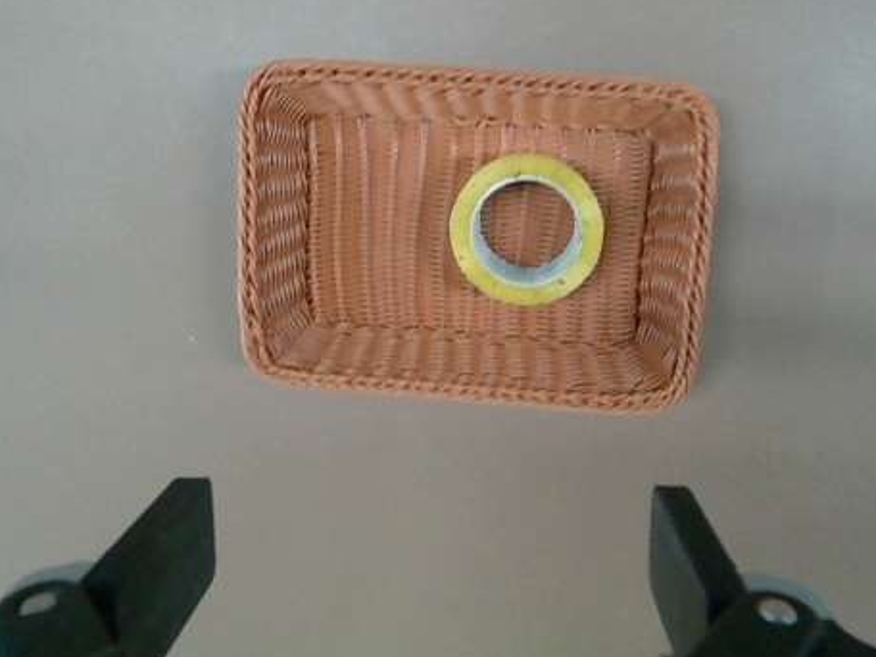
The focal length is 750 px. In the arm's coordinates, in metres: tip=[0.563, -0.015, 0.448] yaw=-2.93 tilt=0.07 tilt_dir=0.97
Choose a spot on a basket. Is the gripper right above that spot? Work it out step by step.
Basket: pixel (275, 227)
Going straight down, the gripper lands at: (497, 245)
Error right in the picture ≈ -0.173 m
Error up in the picture ≈ 0.021 m
Picture right, in the arm's axes = (cos(yaw), sin(yaw)) = (cos(-2.93), sin(-2.93)) = (-0.978, -0.210)
Picture up, in the arm's axes = (-sin(yaw), cos(yaw)) = (0.210, -0.978)
Move = error right × picture right + error up × picture up = -0.173 × (-0.978, -0.210) + 0.021 × (0.210, -0.978) = (0.174, 0.016) m
Target = tip + move = (0.563, -0.015) + (0.174, 0.016) = (0.737, 0.001) m
Length of the move = √(0.174² + 0.016²) = 0.175 m
Lined up (within 0.02 m)? 0.175 ≥ 0.02, so no
